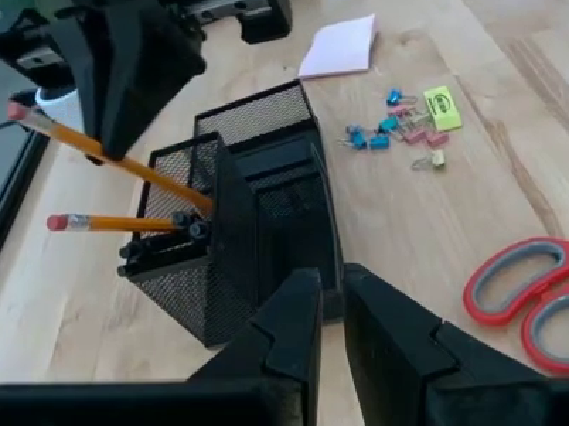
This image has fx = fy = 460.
To tap the yellow eraser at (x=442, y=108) on the edge nearest to the gripper, which edge should the gripper aim for, left or right as seen by the camera?
Left
Is the yellow eraser closer to the right or left edge of the photo?
Right
